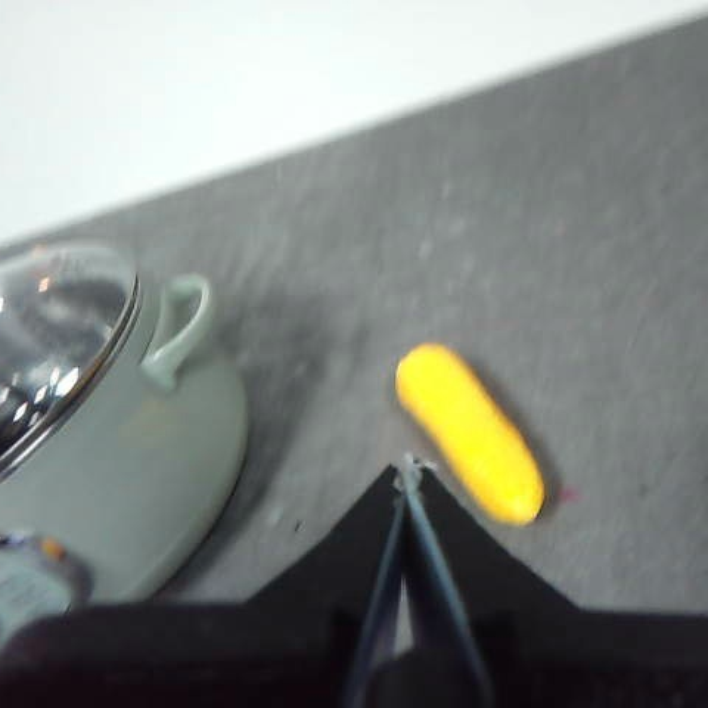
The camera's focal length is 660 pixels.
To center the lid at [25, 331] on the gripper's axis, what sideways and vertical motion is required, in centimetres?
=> 25.6 centimetres left, then 7.5 centimetres down
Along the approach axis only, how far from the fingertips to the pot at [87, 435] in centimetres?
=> 18.7 centimetres
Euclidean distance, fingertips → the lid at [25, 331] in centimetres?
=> 41.2 centimetres
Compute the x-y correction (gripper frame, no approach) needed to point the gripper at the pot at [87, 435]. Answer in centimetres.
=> 16.0 centimetres left, then 8.5 centimetres down
